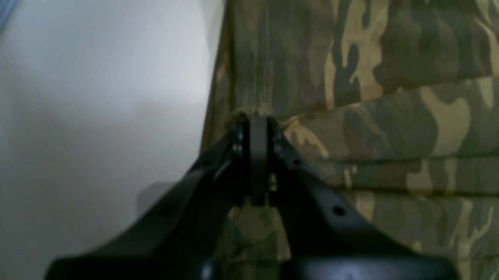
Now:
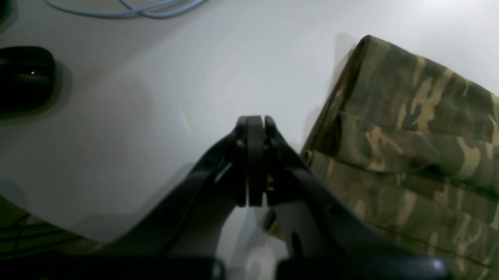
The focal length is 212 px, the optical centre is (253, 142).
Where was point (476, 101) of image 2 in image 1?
[452, 0]
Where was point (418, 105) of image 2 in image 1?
[353, 46]
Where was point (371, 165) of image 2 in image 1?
hidden
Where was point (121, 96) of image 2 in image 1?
out of view
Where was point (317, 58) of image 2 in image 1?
[175, 26]
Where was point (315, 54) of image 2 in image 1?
[170, 21]
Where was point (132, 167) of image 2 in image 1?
out of view
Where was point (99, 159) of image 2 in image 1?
out of view
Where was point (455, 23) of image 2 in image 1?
out of view
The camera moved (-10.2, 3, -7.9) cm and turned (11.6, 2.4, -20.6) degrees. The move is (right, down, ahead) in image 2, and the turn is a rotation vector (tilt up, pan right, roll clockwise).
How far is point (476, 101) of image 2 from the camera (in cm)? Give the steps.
Match in image 1: (452, 0)
Lens distortion: too large to triangulate
Depth by eye ≈ 21.3 cm
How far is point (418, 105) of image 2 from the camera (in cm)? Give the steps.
Match in image 1: (353, 46)
Lens distortion: small
Without the rotation = (353, 46) rotated by (-11.6, -2.4, 20.6) degrees = (356, 130)
Shift in x = 356 − 418 = -62 px
Pixels from centre = 356 − 253 = 103 px
Depth = (focal length × move right − pixels from centre × move ahead) ÷ shift = (212 × (-10.2) − 103 × (-7.9)) ÷ (-62) = (-2162.4 − (-813.7)) ÷ (-62) = -1348.7 ÷ (-62) = 21.8 cm
